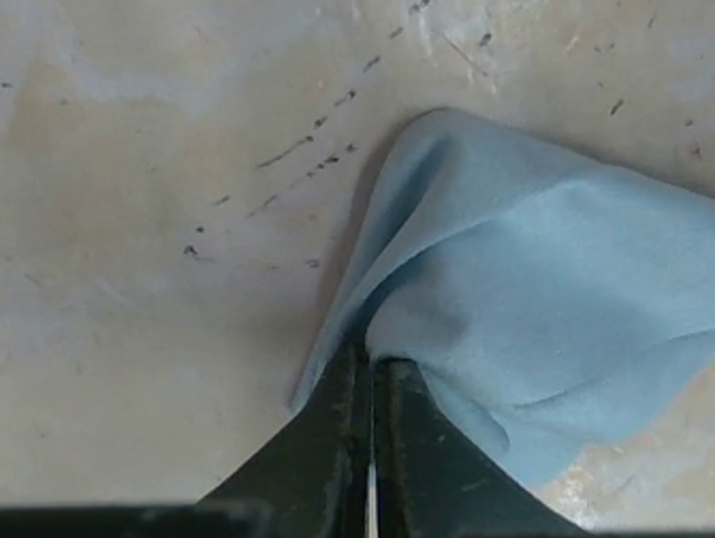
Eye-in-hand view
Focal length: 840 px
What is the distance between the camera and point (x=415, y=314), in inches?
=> 5.3
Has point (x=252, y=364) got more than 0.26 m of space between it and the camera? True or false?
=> false
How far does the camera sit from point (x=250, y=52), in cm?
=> 13.3
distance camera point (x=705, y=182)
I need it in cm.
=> 16.0
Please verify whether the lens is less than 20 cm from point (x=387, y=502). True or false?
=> true
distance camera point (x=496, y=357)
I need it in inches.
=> 5.5
